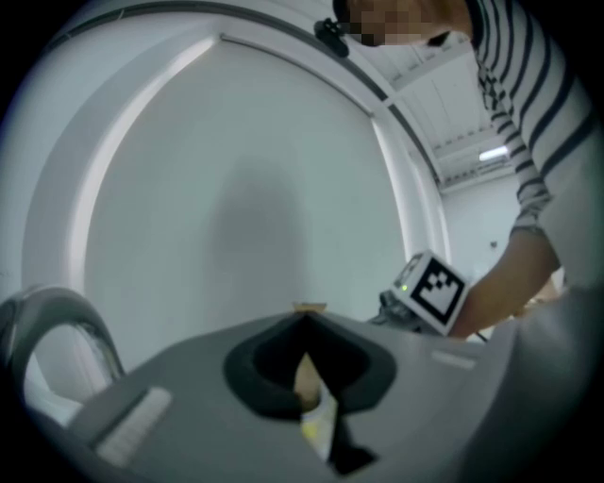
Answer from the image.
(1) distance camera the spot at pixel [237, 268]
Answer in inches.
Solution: The depth is 12.1 inches.
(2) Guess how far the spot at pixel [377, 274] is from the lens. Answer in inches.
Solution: About 24.8 inches from the camera.
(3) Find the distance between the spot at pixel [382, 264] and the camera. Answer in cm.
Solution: Around 67.5 centimeters.
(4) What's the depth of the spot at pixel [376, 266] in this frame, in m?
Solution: Maybe 0.632 meters.
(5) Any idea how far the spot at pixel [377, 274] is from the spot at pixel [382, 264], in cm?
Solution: The distance is about 8.1 centimeters.
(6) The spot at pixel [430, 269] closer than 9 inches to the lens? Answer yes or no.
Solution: yes
